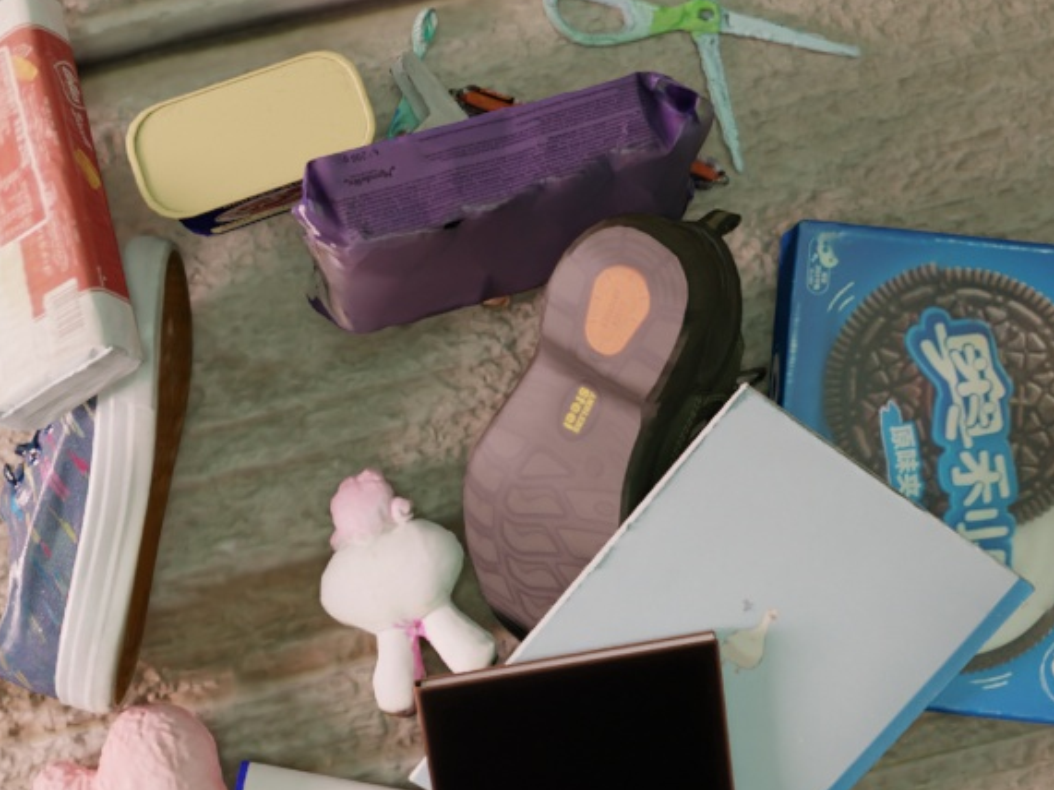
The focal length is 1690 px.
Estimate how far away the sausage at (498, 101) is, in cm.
88.8
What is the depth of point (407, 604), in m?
0.831
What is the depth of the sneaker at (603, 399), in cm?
84.3
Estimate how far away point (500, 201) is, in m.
0.794
